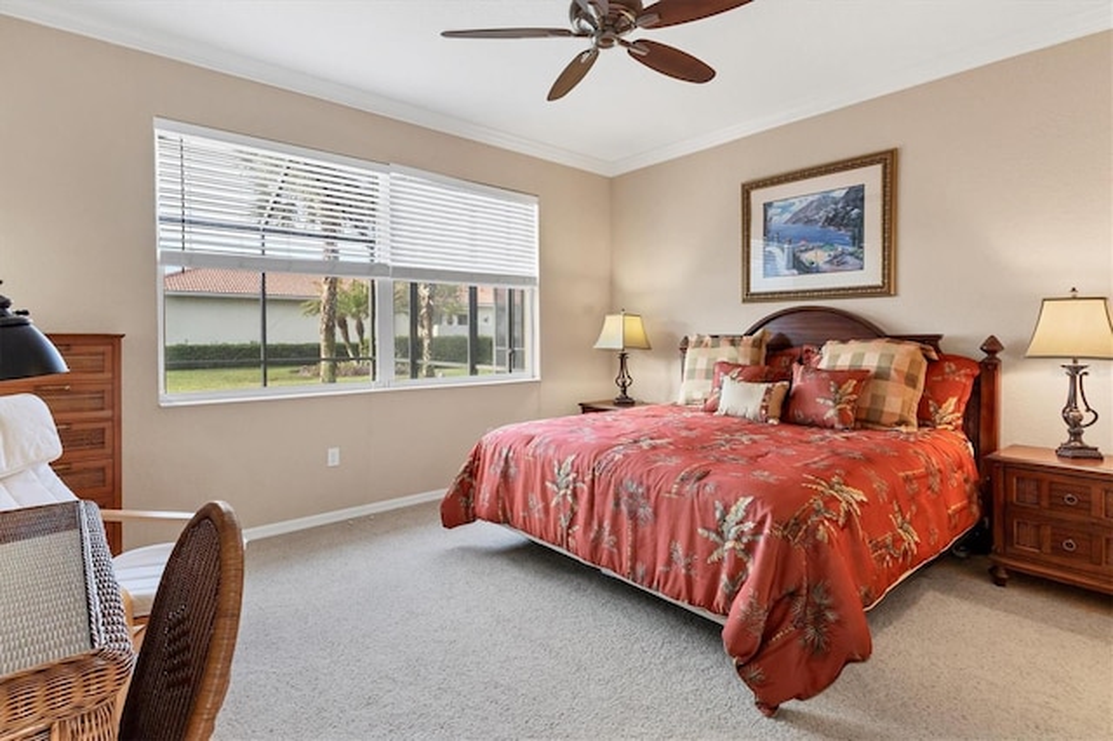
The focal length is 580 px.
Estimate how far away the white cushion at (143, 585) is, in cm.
194.3
